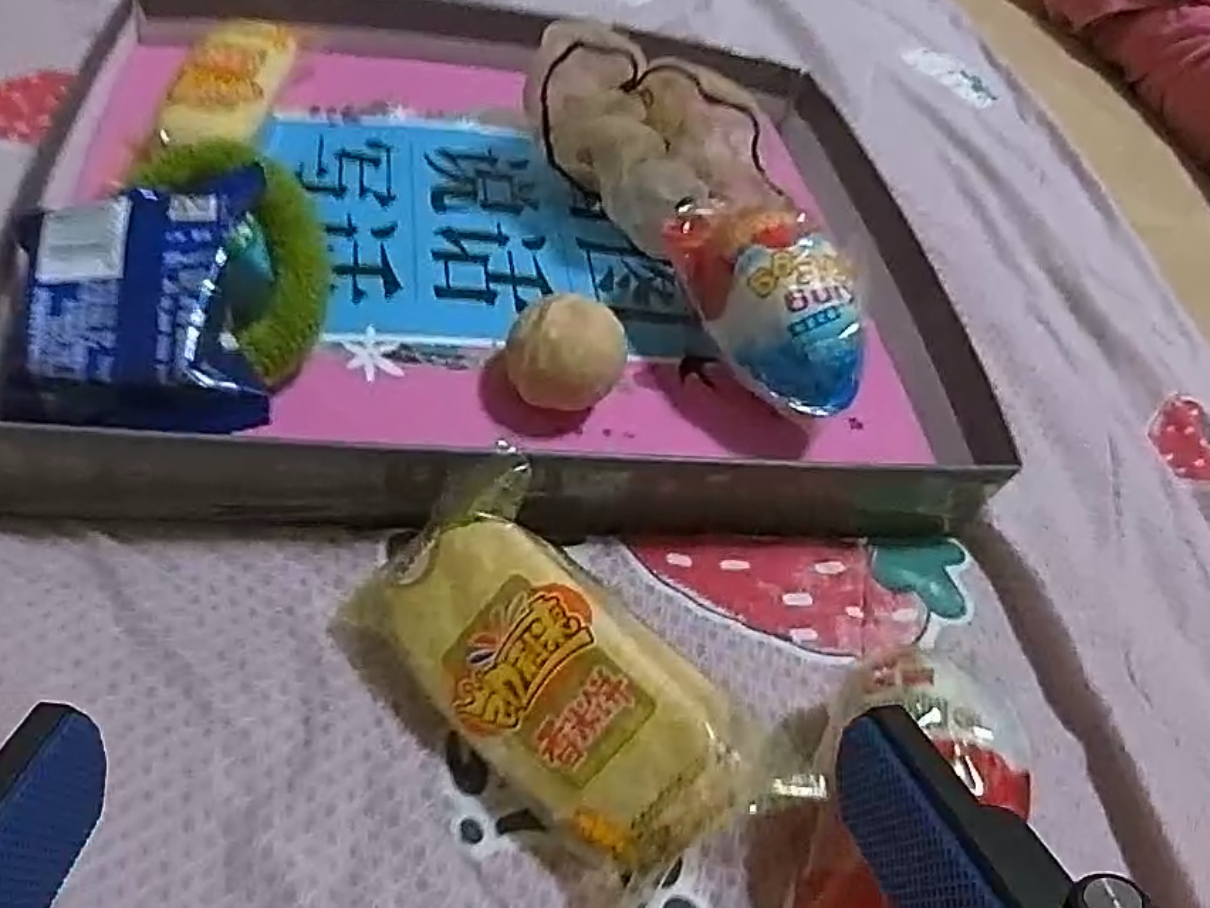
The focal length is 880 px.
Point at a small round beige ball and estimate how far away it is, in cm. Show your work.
Pixel: (565, 354)
Edge pixels: (525, 408), (603, 305)
Span in the image = sqrt((603 - 525)^2 + (408 - 305)^2) = 129 px
Actual span ≈ 3.5 cm
Distance from the camera = focal length * actual span / span in the image = 880 * 3.5 / 129 = 23.9 cm
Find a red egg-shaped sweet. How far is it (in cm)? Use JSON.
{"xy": [838, 898], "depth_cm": 15.1}
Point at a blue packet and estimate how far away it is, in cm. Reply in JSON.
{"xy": [137, 323], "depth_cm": 19.4}
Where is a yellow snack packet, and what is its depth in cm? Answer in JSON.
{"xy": [548, 692], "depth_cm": 17.1}
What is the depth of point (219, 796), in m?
0.170
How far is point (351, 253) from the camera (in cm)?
27.3
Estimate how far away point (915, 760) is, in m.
0.093
